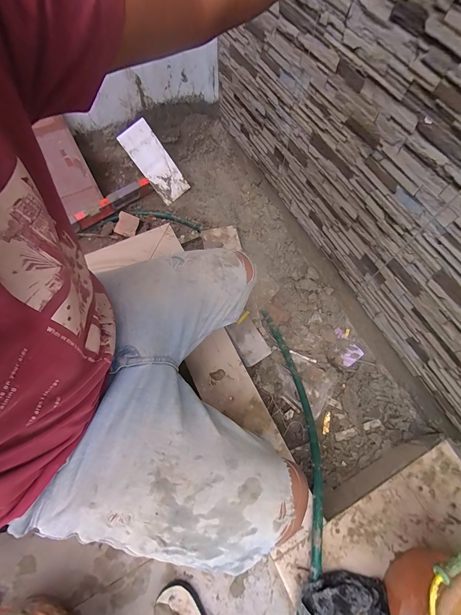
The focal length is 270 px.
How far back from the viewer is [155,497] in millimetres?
324

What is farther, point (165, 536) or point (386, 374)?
point (386, 374)

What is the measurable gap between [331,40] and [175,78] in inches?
20.34

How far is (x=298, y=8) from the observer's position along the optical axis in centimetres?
49.8

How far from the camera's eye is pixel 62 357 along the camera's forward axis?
0.892ft

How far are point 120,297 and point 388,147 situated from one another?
1.701 ft

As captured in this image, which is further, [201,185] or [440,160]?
[201,185]

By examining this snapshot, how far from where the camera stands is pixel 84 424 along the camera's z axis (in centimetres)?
33.3

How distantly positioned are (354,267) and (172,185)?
0.670 m

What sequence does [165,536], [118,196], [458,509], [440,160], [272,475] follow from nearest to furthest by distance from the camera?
[165,536] < [272,475] < [440,160] < [458,509] < [118,196]

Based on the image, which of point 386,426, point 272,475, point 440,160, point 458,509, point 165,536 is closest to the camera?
point 165,536

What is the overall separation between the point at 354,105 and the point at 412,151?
0.144m

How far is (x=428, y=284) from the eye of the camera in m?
0.502

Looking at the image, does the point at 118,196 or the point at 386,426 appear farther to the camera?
the point at 118,196

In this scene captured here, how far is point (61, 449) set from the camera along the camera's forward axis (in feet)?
1.034

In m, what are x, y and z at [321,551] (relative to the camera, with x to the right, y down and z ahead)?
(0.165, 0.441, 0.486)

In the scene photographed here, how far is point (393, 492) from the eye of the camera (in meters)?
0.526

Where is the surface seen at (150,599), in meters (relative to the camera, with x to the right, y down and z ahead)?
(-0.158, 0.578, 0.530)

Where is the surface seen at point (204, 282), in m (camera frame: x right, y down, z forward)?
(-0.049, -0.046, 0.497)

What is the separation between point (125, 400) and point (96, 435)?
53 mm

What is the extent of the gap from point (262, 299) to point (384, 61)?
56.6 cm

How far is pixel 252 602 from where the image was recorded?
53.3 cm

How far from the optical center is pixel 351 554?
48.7 cm
